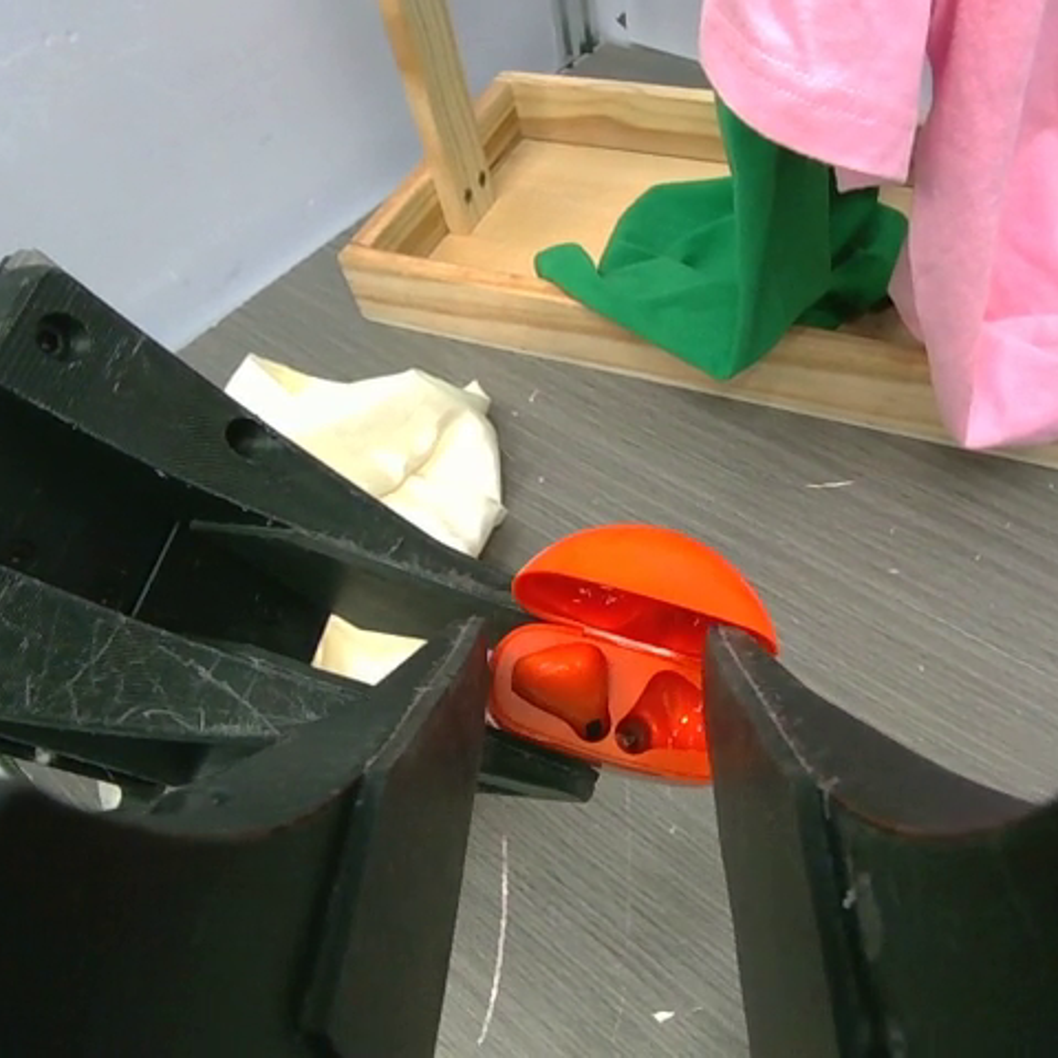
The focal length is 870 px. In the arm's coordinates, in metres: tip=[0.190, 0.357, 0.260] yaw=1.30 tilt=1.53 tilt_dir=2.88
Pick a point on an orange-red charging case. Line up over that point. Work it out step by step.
Orange-red charging case: pixel (596, 682)
Where the gripper would land: (678, 959)
Gap right in the picture ≈ 0.000 m
Gap up in the picture ≈ -0.005 m (measured in the arm's xy plane; from this camera angle, the point appears above the landing spot)
Picture right, in the arm's axes = (cos(yaw), sin(yaw)) = (cos(1.30), sin(1.30)) = (0.267, 0.964)
Picture up, in the arm's axes = (-sin(yaw), cos(yaw)) = (-0.964, 0.267)
Move = gap right × picture right + gap up × picture up = 0.000 × (0.267, 0.964) + (-0.005) × (-0.964, 0.267) = (0.005, -0.001) m
Goal = tip + move = (0.190, 0.357) + (0.005, -0.001) = (0.195, 0.356) m
Distance to move = √(0.005² + (-0.001)²) = 0.005 m
Already lined up (within 0.02 m)? 0.005 < 0.02, so yes
